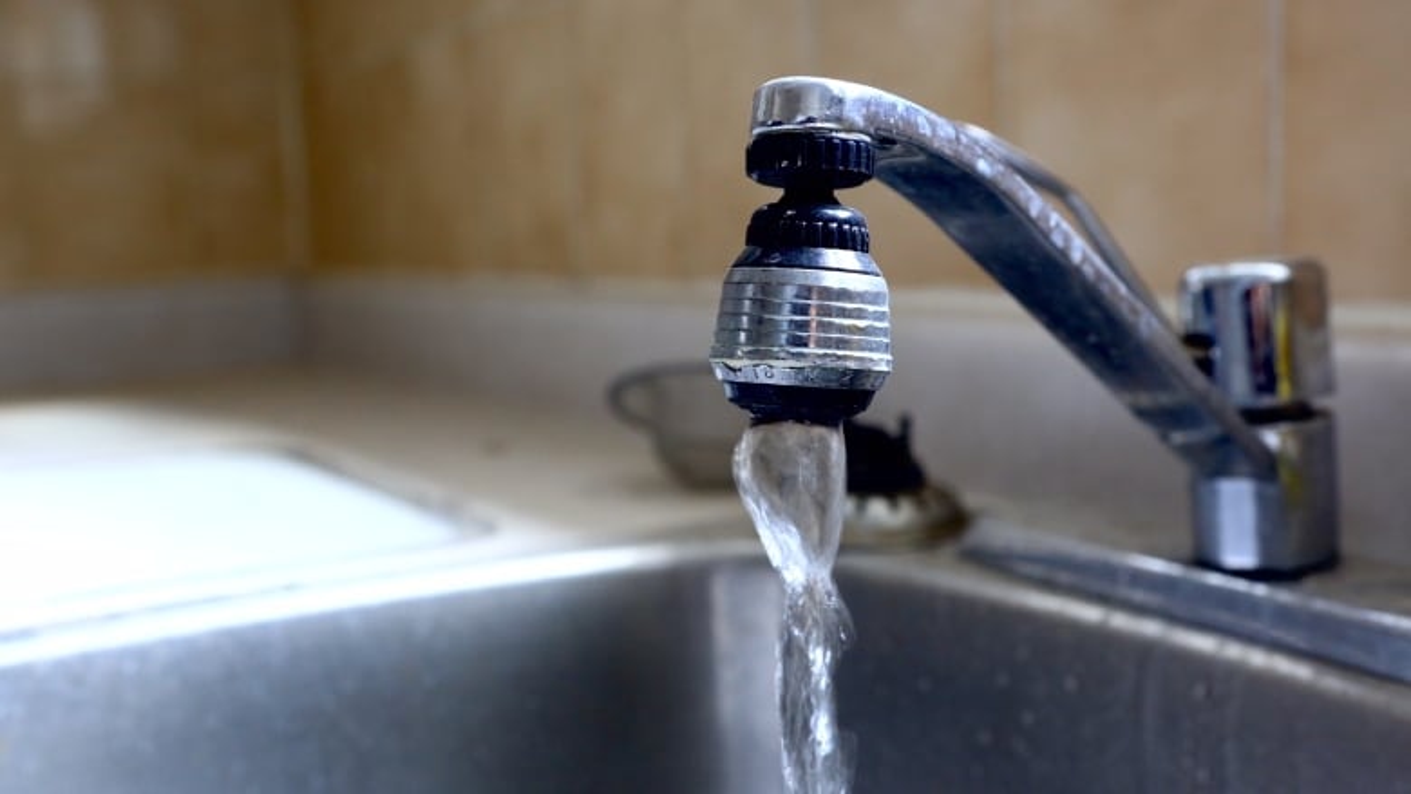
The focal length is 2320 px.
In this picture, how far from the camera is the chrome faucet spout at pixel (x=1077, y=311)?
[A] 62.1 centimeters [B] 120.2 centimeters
[A] 62.1 centimeters
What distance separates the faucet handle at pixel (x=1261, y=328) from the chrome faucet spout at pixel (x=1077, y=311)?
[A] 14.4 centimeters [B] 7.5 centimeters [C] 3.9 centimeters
[B] 7.5 centimeters
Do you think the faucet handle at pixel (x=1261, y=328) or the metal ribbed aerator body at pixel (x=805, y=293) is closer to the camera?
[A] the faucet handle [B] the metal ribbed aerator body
[B] the metal ribbed aerator body
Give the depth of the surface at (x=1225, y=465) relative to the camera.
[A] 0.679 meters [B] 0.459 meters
[A] 0.679 meters
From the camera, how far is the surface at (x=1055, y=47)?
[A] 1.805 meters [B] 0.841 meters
[B] 0.841 meters
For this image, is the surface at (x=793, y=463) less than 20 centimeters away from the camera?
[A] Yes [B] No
[B] No
